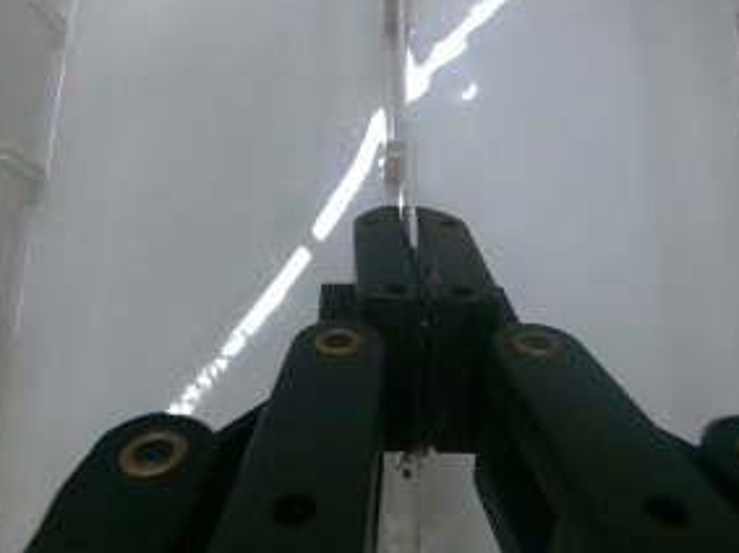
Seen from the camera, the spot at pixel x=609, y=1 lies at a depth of 16.8 centimetres.
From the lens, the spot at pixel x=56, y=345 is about 15.4 centimetres away.
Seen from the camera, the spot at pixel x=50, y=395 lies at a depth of 15.1 centimetres.
